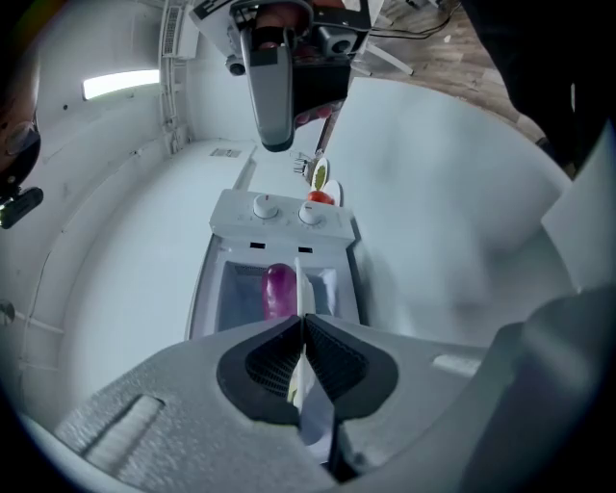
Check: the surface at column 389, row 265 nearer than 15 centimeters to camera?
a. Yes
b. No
b.
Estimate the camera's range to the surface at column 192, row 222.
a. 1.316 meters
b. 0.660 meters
a.
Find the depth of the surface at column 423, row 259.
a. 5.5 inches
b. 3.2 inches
a.
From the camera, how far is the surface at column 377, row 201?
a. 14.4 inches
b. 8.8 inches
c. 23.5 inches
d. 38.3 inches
b.
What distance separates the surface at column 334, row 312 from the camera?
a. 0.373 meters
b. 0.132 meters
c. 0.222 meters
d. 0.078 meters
c.
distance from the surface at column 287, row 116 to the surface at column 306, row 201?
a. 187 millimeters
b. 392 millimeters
a.
